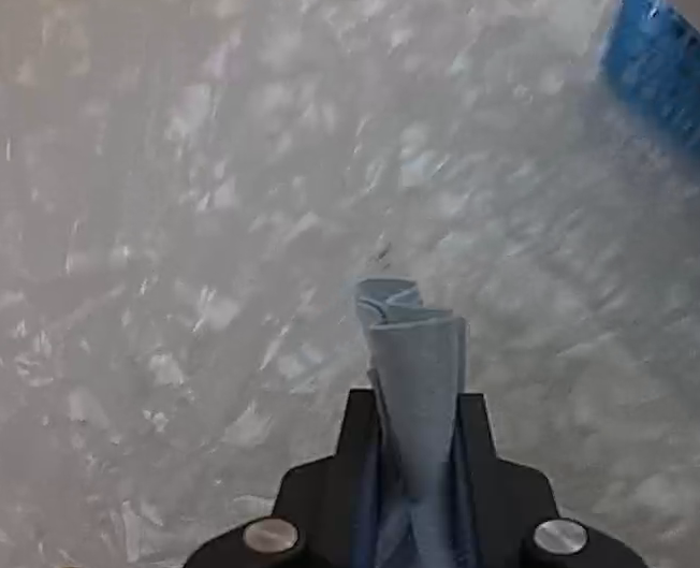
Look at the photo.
Operator: Range to the spot at 46,122 (inches)? Format: JSON
Robot: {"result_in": 11.1}
Operator: Is it the case that the folded pale-blue cloth at 419,366 lies farther from the camera than the worktop at 79,180? Format: JSON
Robot: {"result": false}
Operator: As seen in the photo, which lies farther from the camera: the spot at 686,470 or the spot at 279,57? Format: JSON
Robot: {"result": "spot at 279,57"}
Operator: If I'm looking through this camera, how far away is the spot at 545,241 (inches)? Format: JSON
Robot: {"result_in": 10.4}
Operator: Can you measure the worktop at 79,180 to the folded pale-blue cloth at 419,366 (inches)? Format: JSON
Robot: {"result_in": 8.6}
